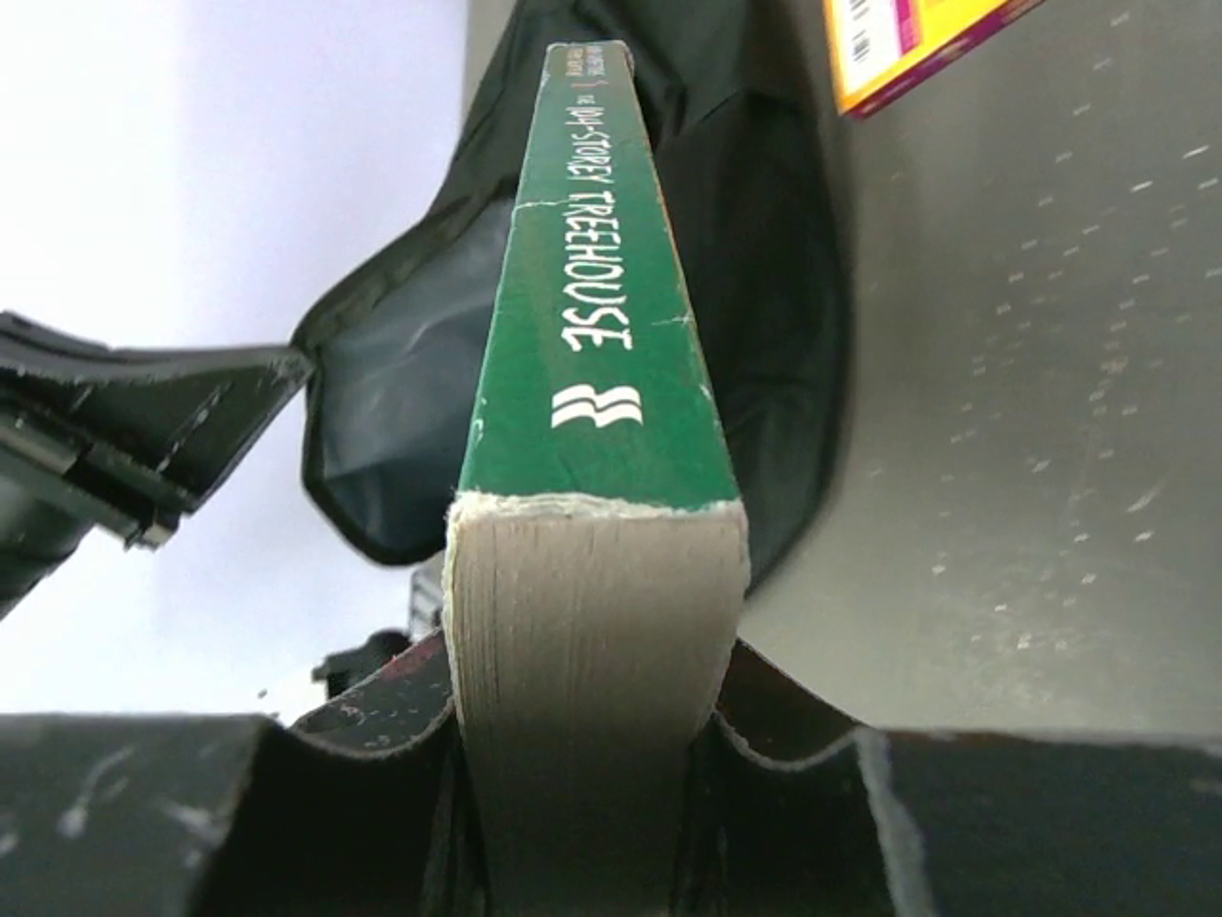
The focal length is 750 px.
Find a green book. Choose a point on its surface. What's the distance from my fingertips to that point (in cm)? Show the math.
Where the fingertips would meet: at (592, 566), depth ~ 14.9 cm
Green book: at (596, 554), depth ~ 5.8 cm
Forward = object depth - fingertip depth = 5.8 - 14.9 = -9.1 cm
Right of the fingertips ~ 0.3 cm
Down from the fingertips ~ -1.3 cm
Total distance = sqrt(forward**2 + right**2 + down**2) = sqrt((-9.1)**2 + 0.3**2 + (-1.3)**2) = 9.2 cm
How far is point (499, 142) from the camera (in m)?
0.55
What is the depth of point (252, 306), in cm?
78.1
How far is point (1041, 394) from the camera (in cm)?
26.4
